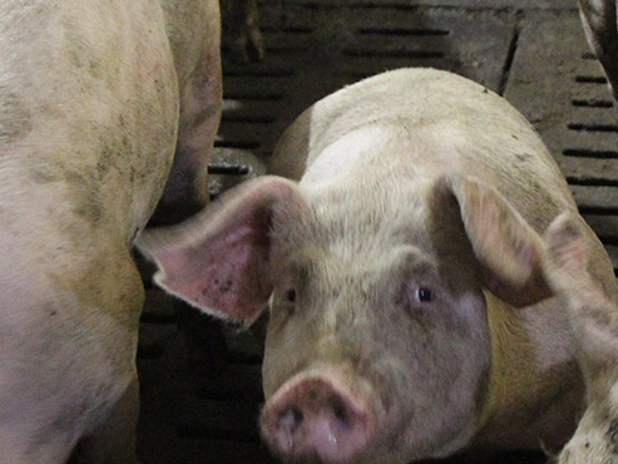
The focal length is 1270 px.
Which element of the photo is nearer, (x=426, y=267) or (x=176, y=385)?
(x=426, y=267)

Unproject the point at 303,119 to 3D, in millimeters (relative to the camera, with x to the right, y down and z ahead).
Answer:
(-9, -283, 3242)

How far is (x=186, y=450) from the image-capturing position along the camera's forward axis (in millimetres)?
3110

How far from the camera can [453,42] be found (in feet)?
14.6

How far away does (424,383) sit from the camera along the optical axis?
2151 mm

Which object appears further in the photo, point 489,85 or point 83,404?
point 489,85

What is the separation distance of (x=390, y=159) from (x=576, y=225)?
0.42 metres

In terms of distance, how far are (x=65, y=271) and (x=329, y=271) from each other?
1.55ft

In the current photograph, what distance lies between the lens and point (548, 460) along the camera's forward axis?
2522 mm

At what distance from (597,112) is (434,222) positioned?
1940mm

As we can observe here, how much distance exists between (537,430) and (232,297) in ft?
2.23

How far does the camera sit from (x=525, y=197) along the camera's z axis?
8.75ft

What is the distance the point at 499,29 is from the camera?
4.49 metres

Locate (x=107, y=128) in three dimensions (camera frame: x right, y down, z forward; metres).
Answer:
(-0.39, -0.20, 2.53)

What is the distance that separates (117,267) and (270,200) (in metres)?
0.34

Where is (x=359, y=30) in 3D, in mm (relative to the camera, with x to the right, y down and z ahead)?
(185, -725, 4613)

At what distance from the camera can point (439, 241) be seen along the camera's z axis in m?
2.25

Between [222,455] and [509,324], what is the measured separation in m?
0.96

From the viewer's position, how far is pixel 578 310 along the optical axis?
1908 mm

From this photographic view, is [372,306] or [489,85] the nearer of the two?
[372,306]

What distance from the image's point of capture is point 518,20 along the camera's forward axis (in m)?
4.53

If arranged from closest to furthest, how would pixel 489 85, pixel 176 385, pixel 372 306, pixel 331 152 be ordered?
1. pixel 372 306
2. pixel 331 152
3. pixel 176 385
4. pixel 489 85

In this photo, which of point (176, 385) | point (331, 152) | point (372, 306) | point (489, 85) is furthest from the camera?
point (489, 85)
